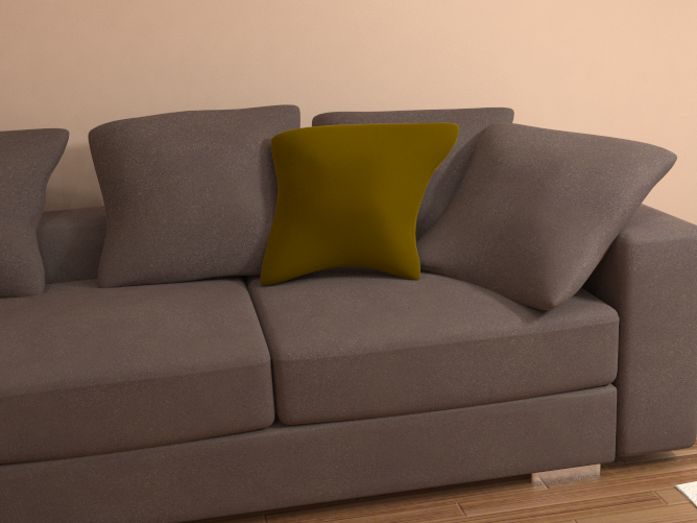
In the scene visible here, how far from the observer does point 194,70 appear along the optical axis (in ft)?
12.2

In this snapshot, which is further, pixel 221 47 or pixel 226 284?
pixel 221 47

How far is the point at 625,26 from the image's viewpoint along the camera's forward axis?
159 inches

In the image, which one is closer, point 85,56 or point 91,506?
point 91,506

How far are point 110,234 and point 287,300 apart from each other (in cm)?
74

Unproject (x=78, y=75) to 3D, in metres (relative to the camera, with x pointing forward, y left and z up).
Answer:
(3.63, 1.07, 0.74)

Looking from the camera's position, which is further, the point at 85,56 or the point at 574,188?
the point at 85,56

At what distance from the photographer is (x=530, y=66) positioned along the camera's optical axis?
157 inches

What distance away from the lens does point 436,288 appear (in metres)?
2.90

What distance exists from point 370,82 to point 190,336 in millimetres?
1656

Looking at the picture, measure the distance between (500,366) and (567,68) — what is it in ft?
5.98

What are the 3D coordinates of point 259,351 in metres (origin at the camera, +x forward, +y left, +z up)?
(2.56, 0.25, -0.25)

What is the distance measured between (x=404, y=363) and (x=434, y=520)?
47 cm

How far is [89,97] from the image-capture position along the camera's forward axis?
144 inches

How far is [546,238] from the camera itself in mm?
2752

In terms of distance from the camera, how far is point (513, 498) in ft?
9.14

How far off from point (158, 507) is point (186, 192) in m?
1.08

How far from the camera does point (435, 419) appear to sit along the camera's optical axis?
8.86 ft

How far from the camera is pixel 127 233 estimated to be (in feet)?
10.4

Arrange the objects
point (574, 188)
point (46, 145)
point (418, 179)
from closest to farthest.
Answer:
point (574, 188)
point (418, 179)
point (46, 145)

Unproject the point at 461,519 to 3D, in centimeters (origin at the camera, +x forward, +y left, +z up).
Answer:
(269, -33, -75)

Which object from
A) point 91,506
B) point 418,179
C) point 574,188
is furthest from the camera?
point 418,179

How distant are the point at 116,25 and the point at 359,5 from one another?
0.98 meters
